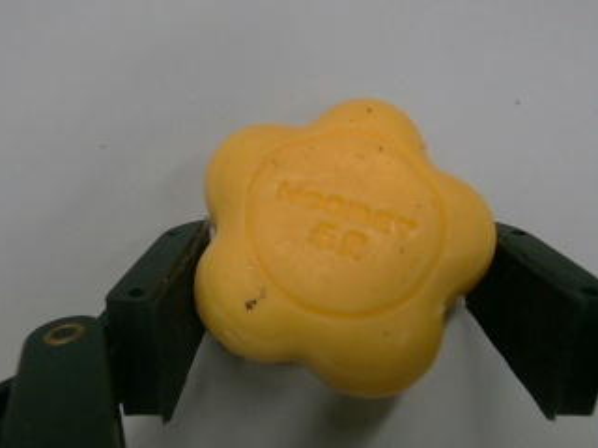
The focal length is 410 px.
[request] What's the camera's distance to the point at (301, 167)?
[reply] 7.5 centimetres.
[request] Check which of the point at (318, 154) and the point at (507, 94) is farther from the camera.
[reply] The point at (507, 94).
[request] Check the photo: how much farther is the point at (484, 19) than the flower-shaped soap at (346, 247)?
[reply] 7.3 centimetres.
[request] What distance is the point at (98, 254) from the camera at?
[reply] 11.2 centimetres.
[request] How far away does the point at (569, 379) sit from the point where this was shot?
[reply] 6.9 centimetres.
